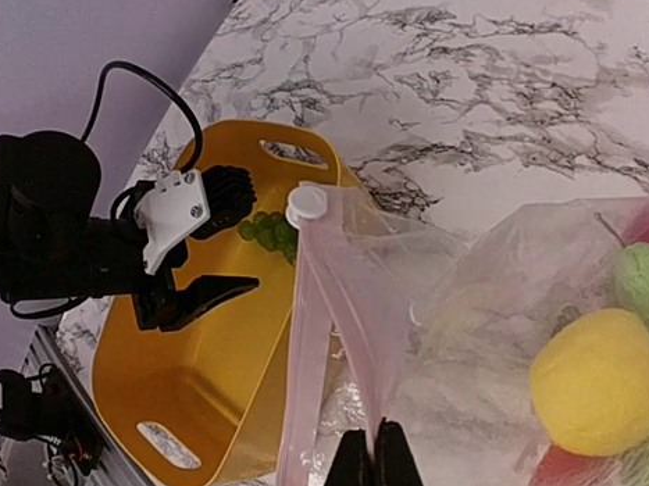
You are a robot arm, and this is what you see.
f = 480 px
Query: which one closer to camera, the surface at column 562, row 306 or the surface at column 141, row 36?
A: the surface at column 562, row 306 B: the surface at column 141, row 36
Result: A
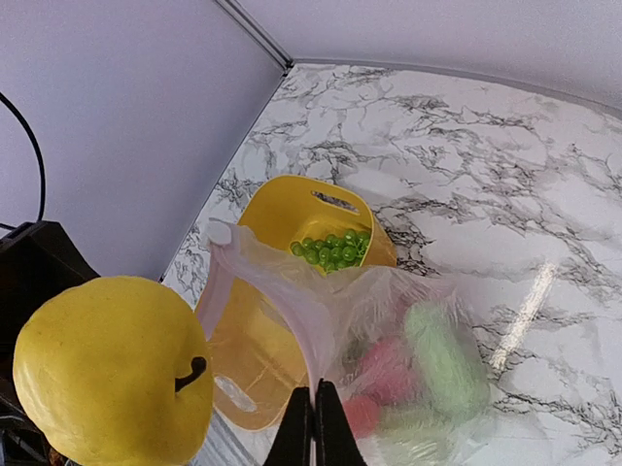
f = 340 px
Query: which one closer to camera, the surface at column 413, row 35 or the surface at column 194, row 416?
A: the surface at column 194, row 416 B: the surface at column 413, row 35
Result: A
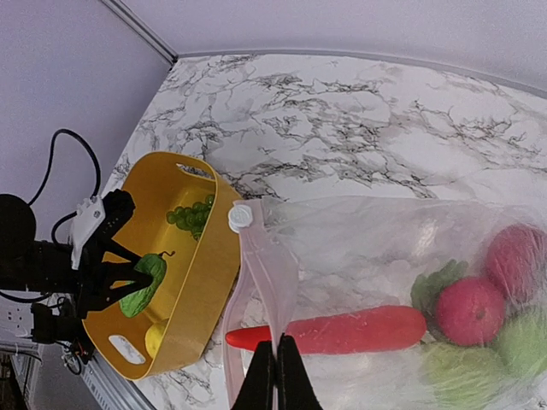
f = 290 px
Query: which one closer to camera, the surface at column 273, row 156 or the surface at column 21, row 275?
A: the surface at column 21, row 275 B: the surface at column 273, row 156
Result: A
